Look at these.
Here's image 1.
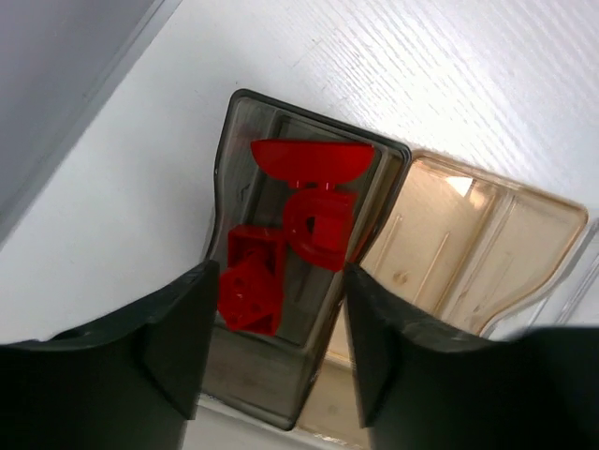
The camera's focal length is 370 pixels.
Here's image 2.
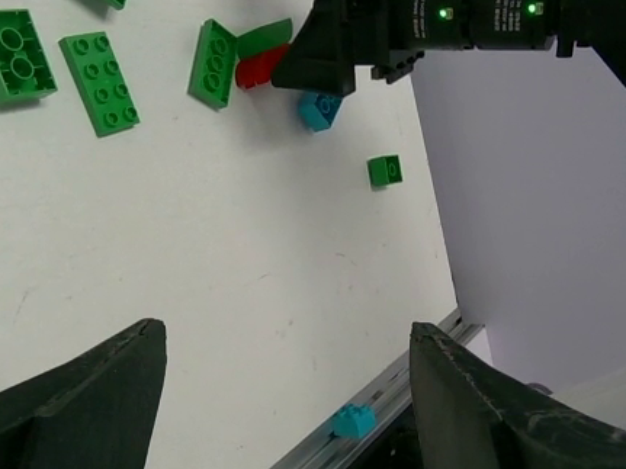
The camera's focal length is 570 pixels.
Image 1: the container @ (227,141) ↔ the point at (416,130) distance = 11.2cm
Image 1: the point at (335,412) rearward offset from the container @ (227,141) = 11.1cm
